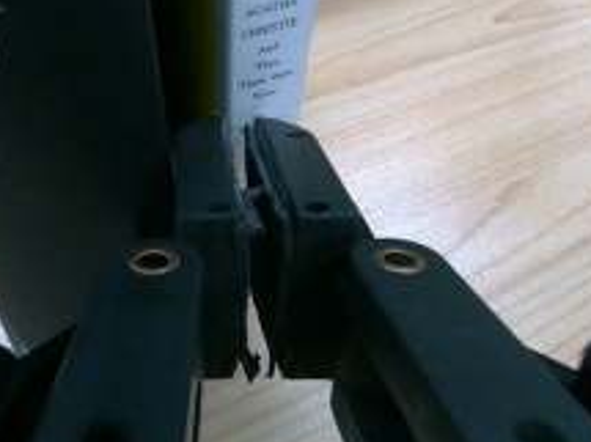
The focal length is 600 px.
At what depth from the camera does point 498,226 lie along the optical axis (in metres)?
0.175

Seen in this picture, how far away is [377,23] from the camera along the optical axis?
221mm

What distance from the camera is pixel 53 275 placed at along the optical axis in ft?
0.281

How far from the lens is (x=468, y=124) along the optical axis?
0.195 m

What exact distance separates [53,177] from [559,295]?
0.440 ft

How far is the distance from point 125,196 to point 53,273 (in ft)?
0.066

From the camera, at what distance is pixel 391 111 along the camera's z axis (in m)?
0.197

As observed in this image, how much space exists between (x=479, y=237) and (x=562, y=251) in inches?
0.82

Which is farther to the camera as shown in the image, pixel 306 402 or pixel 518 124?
pixel 518 124

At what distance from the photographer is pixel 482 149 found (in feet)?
0.622

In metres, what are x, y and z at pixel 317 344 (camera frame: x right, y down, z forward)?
(0.003, 0.017, 0.087)

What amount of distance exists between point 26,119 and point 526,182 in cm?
15.3

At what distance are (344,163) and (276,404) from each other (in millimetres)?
76

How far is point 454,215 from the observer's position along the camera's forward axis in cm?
17.6

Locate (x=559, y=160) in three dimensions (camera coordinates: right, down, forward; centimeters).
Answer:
(7.6, -1.8, 18.9)

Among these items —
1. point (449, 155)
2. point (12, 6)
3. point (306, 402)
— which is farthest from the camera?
point (449, 155)

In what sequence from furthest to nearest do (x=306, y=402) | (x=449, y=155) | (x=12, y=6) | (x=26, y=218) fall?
(x=449, y=155)
(x=306, y=402)
(x=26, y=218)
(x=12, y=6)

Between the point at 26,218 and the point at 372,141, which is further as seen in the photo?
the point at 372,141

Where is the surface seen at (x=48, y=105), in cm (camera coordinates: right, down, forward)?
(-2.9, -1.3, 6.5)

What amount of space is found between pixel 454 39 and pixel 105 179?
0.176 meters

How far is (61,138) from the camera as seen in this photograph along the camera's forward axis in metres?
0.070

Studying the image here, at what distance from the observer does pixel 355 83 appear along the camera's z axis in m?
0.203

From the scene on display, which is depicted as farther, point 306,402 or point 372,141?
point 372,141
